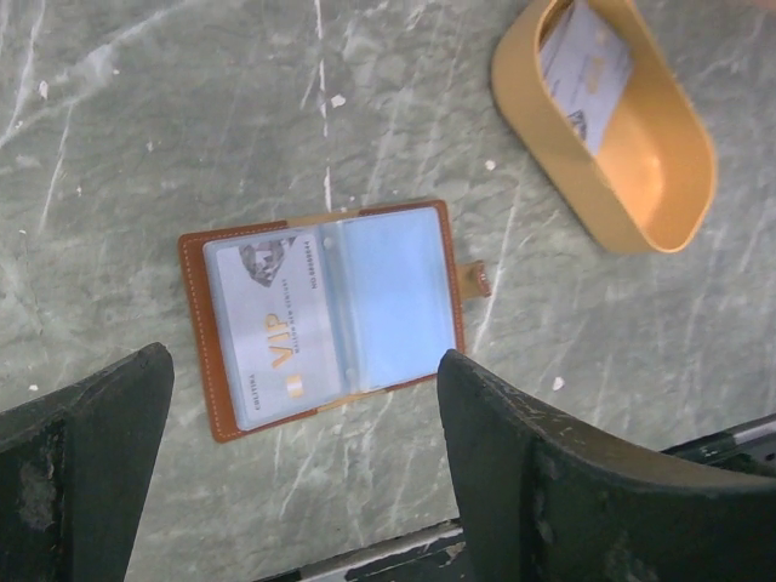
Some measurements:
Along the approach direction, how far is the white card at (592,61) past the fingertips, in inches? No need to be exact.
about 10 inches
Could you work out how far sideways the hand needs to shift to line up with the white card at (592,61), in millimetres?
right by 174 millimetres
